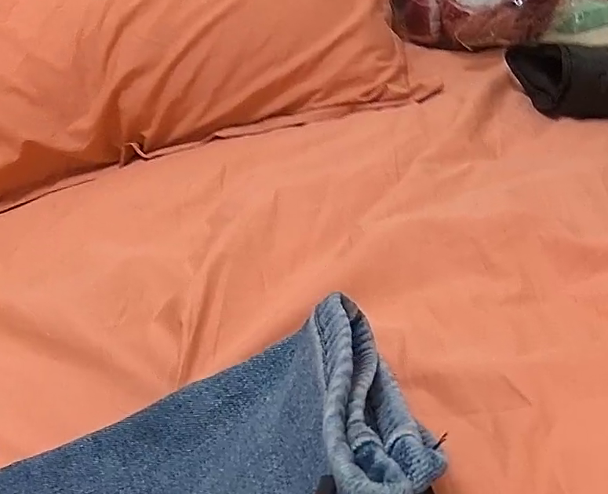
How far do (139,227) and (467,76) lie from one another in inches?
15.70

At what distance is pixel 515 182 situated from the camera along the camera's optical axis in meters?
0.438

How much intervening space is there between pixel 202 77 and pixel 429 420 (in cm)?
48.8

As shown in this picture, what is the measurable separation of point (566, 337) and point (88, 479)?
27.2 cm

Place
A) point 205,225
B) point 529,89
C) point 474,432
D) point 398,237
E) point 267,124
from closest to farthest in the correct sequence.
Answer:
point 474,432 → point 398,237 → point 205,225 → point 529,89 → point 267,124

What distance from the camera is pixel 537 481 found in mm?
234

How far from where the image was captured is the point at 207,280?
408 millimetres

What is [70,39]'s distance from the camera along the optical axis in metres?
0.620

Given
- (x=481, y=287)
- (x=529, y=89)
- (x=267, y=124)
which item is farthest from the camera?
(x=267, y=124)

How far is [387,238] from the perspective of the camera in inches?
15.77

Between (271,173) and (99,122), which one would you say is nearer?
(271,173)

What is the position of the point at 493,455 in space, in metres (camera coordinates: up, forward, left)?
(-0.097, 0.251, -0.089)

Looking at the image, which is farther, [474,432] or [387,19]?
[387,19]

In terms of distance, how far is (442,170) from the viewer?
47.1 cm

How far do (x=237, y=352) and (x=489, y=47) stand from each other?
534 millimetres

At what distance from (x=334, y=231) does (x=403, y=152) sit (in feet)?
0.429

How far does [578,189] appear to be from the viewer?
1.357ft

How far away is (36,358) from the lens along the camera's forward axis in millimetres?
398

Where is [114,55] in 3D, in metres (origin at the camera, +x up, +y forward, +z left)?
(0.225, 0.626, 0.221)

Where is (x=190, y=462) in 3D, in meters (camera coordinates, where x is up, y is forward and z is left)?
(-0.100, 0.260, 0.056)

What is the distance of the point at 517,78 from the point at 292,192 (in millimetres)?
295

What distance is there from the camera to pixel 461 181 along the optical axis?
0.455 m

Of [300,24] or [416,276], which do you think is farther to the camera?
[300,24]
